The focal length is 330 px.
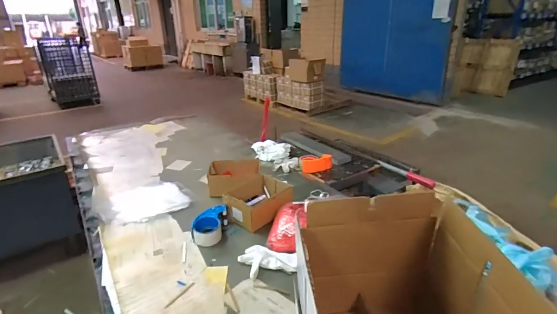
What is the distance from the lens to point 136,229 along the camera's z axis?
3.389 ft

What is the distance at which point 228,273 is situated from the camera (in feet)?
2.852

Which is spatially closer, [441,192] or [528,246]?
[528,246]

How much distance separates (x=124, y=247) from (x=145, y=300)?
0.736 ft

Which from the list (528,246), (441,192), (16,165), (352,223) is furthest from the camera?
(16,165)

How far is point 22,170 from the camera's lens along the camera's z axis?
209.9 cm

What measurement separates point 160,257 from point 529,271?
3.301 ft

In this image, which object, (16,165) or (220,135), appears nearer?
(220,135)

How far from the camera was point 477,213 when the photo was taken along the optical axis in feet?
3.373

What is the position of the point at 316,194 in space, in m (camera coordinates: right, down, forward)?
(0.138, 0.138, 1.184)

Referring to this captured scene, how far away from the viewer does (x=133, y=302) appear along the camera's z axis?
0.772 metres

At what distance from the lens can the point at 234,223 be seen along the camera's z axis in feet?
3.485

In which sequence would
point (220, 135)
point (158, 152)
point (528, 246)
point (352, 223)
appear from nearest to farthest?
point (352, 223)
point (528, 246)
point (158, 152)
point (220, 135)

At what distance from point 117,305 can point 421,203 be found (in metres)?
0.732

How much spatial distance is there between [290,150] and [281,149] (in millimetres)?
63

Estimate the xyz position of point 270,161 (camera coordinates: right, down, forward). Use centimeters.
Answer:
(-3.5, 2.2, 150.1)

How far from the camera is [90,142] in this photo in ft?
5.820

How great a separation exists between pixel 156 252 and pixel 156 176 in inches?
19.86

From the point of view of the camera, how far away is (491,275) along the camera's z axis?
309 millimetres

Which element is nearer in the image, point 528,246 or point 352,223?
point 352,223

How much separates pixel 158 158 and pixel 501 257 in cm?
149.7

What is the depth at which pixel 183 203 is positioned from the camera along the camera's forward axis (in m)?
1.156

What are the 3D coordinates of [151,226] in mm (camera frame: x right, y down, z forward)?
(-414, 226, 1060)
